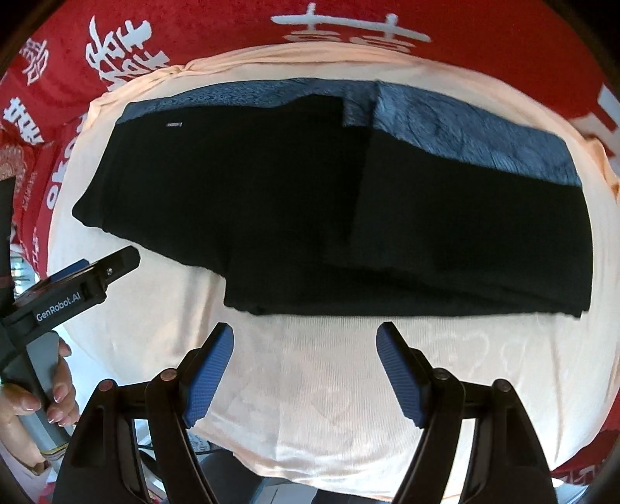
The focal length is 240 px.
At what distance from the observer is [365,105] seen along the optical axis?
13.9 cm

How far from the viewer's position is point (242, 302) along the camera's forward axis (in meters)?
0.164

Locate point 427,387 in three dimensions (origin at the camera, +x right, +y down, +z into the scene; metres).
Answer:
(0.040, 0.040, 0.063)

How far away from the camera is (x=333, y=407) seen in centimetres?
15.9

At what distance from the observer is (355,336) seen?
160mm

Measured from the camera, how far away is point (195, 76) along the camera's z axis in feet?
0.770

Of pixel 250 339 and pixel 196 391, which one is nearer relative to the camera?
pixel 196 391

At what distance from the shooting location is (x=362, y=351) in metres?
0.158

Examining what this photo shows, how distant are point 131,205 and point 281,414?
0.863 feet

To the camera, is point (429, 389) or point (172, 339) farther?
point (172, 339)

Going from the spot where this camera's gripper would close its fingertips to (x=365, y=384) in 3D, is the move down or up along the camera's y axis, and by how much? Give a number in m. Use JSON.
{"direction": "down", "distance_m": 0.052}

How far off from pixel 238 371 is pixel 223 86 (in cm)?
28.0

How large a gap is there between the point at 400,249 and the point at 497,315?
11.2cm

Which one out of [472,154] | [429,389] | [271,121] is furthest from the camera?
[271,121]

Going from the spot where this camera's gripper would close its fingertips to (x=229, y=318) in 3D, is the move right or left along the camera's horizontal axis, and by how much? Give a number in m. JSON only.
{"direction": "left", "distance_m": 0.065}

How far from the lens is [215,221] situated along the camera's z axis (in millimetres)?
190

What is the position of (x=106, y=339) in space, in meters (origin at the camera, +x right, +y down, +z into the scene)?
(-0.281, 0.106, 0.238)

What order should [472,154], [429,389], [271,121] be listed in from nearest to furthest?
[429,389] < [472,154] < [271,121]

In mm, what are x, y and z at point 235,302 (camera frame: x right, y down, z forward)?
(-50, 28, 166)

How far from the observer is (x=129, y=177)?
216mm

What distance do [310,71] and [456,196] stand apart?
21.5 centimetres

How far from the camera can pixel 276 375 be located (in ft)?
0.569

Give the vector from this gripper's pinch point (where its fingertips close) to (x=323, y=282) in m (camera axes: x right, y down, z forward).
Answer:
(0.011, -0.025, 0.022)

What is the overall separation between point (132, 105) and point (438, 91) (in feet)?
1.281

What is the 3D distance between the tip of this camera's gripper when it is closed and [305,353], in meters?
0.049

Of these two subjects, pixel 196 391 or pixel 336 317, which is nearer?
pixel 196 391

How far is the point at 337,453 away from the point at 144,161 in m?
0.358
